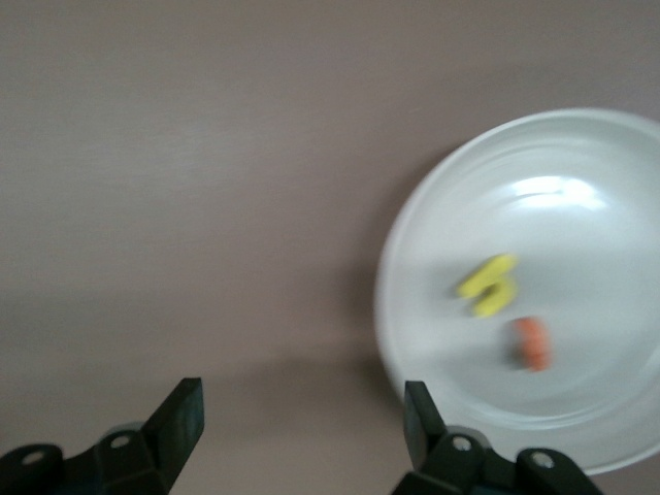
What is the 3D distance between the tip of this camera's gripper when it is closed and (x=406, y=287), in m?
0.088

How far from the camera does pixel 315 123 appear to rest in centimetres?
23.3

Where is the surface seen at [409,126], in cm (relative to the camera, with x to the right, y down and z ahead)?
(4.5, -7.1, 23.1)

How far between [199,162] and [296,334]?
119 millimetres

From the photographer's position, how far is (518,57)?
0.743ft

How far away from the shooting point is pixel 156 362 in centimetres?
24.8

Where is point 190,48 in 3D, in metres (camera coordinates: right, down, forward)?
(-0.083, -0.117, 0.232)

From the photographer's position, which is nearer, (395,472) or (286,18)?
(286,18)

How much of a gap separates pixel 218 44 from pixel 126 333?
0.183 m

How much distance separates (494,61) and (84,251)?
0.269 meters

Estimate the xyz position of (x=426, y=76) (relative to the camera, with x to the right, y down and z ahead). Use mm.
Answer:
(54, -99, 229)

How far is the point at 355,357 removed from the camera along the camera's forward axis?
24.4 cm

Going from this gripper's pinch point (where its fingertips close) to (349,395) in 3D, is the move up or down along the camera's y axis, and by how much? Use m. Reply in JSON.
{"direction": "down", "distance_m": 0.031}

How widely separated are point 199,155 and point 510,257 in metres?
0.191

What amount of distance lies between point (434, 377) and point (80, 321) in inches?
8.64

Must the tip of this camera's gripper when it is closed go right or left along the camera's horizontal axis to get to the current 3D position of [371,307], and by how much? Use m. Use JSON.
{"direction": "right", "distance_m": 0.034}

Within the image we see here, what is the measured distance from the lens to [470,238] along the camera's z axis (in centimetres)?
22.8

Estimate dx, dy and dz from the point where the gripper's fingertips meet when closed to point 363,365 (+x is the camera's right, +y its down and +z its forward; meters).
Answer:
(0.030, 0.011, 0.080)

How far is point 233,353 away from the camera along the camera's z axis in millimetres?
246

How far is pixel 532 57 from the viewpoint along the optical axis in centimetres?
22.6

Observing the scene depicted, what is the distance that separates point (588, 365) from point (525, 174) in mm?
119

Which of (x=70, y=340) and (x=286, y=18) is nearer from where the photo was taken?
(x=286, y=18)

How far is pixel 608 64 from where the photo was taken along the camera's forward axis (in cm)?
22.5

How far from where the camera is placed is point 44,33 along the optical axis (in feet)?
0.766
